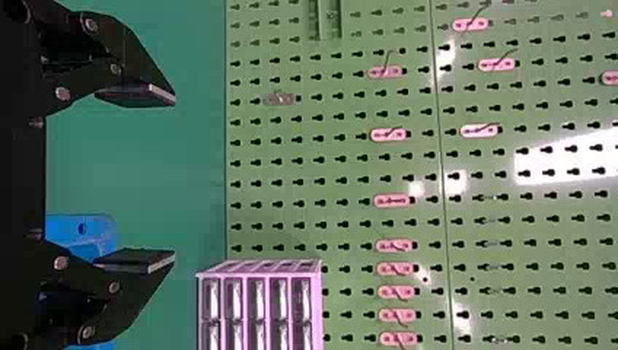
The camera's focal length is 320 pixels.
### Pick the farther one: pixel (577, 148) or pixel (96, 107).
A. pixel (96, 107)
B. pixel (577, 148)
B.

### Guess how far pixel (66, 204) is from the lens.
A. 20.2 cm
B. 31.4 cm
C. 13.1 cm
D. 8.4 cm
B.

### What is the distance between pixel (500, 223) and pixel (159, 216), measured point to point?
A. 67.2 cm
B. 38.2 cm
A.

### farther from camera: pixel (500, 223) or pixel (159, 216)?
A. pixel (500, 223)
B. pixel (159, 216)
A.

### Check whether the distance from the camera to pixel (365, 89) exceeds 200 cm.
A. Yes
B. No
B.

